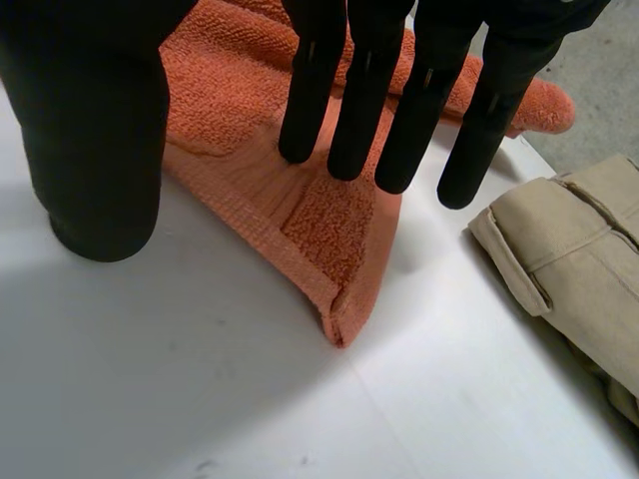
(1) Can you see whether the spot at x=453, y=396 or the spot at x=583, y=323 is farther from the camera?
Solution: The spot at x=583, y=323
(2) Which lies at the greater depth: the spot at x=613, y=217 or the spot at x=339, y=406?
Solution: The spot at x=613, y=217
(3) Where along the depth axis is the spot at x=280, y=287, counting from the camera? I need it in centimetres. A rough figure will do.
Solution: 15 centimetres
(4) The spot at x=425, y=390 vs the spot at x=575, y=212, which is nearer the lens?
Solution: The spot at x=425, y=390
